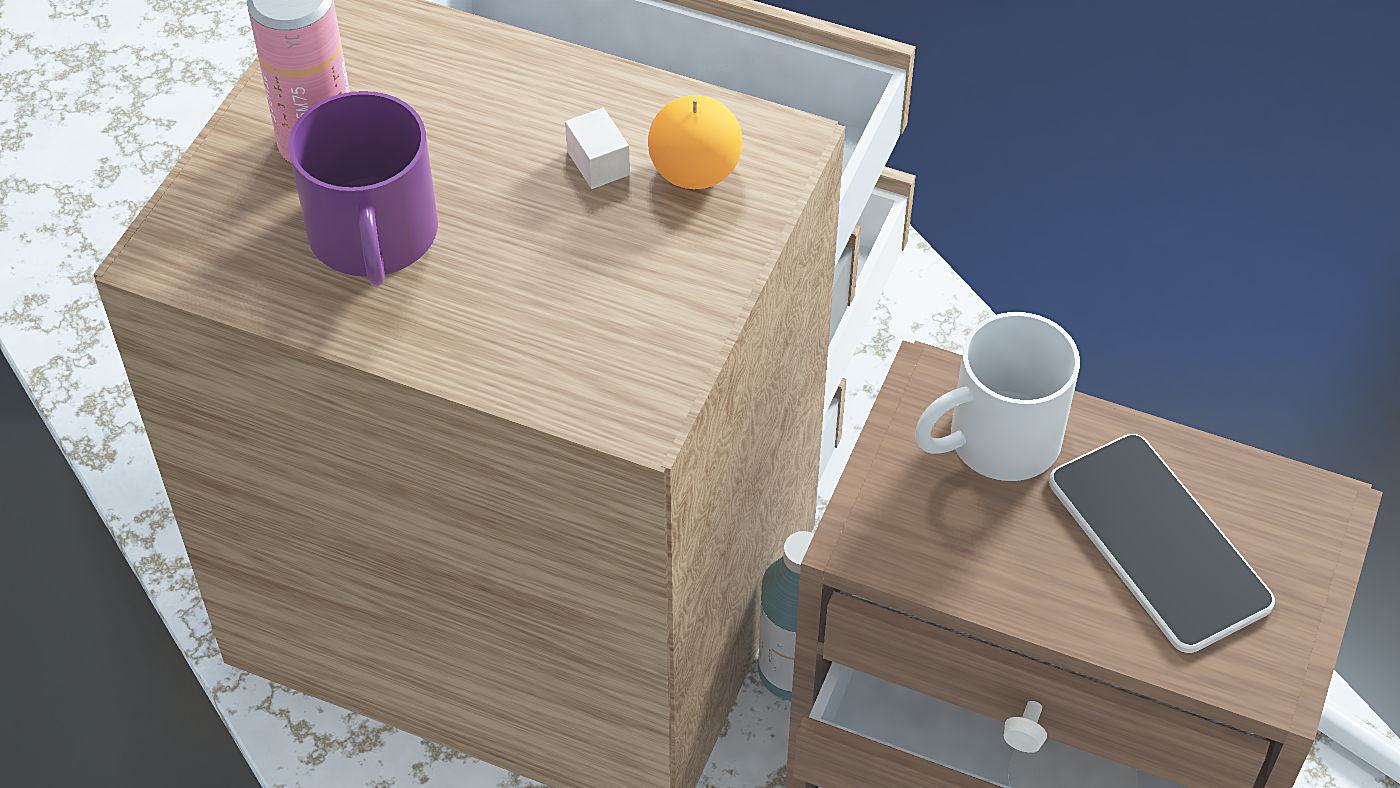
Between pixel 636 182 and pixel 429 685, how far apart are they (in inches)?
17.73

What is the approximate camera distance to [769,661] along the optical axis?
1.747 metres

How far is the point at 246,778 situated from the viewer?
2.723 meters

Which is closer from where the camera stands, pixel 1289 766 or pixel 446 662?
pixel 1289 766

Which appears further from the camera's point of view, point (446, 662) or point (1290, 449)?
point (1290, 449)

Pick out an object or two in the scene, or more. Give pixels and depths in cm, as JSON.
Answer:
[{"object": "can", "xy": [297, 58], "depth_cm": 138.3}, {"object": "mug", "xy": [1001, 422], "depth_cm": 141.2}]

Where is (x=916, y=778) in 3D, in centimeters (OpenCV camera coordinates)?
(14.2, 25.3, 145.5)

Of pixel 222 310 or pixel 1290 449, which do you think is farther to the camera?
pixel 1290 449

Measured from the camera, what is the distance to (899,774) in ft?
4.790

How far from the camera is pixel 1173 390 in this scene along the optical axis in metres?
3.084

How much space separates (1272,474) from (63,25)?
53.36 inches

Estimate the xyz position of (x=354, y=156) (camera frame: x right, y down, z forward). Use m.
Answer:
(-0.225, -0.154, 1.441)

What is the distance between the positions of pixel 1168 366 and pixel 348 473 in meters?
1.865

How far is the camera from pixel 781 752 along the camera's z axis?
1750 millimetres

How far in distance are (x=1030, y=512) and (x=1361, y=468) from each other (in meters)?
1.702

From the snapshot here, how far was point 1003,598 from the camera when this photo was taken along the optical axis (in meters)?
1.406

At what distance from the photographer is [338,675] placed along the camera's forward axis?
172.9 centimetres

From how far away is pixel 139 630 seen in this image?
9.348 ft
